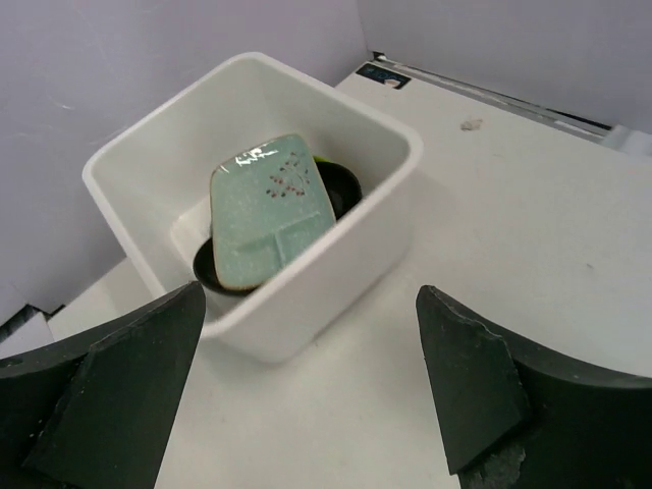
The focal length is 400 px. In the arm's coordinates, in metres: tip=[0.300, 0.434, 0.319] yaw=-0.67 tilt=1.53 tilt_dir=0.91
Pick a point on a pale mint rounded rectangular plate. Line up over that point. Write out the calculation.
Pale mint rounded rectangular plate: at (270, 209)
Where the gripper would land: (404, 446)
Gap right in the image ≈ -0.114 m
Gap up in the image ≈ 0.237 m
Image right, in the arm's axes = (cos(yaw), sin(yaw)) = (cos(-0.67), sin(-0.67)) = (0.784, -0.621)
Image up, in the arm's axes = (-sin(yaw), cos(yaw)) = (0.621, 0.784)
Move = gap right * image right + gap up * image up = -0.114 * (0.784, -0.621) + 0.237 * (0.621, 0.784) = (0.058, 0.257) m
New position = tip + move = (0.300, 0.434) + (0.058, 0.257) = (0.358, 0.691) m
Distance to move = sqrt(0.058^2 + 0.257^2) = 0.263 m
Lined up already (within 0.02 m)? 0.263 >= 0.02, so no
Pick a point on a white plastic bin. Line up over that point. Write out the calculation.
White plastic bin: at (306, 295)
Where the gripper would land: (404, 446)
Gap right in the image ≈ -0.062 m
Gap up in the image ≈ 0.107 m
Image right, in the arm's axes = (cos(yaw), sin(yaw)) = (cos(-0.67), sin(-0.67)) = (0.784, -0.621)
Image up, in the arm's axes = (-sin(yaw), cos(yaw)) = (0.621, 0.784)
Move = gap right * image right + gap up * image up = -0.062 * (0.784, -0.621) + 0.107 * (0.621, 0.784) = (0.018, 0.122) m
New position = tip + move = (0.300, 0.434) + (0.018, 0.122) = (0.318, 0.556) m
Distance to move = sqrt(0.018^2 + 0.122^2) = 0.123 m
Lined up already (within 0.02 m)? 0.123 >= 0.02, so no
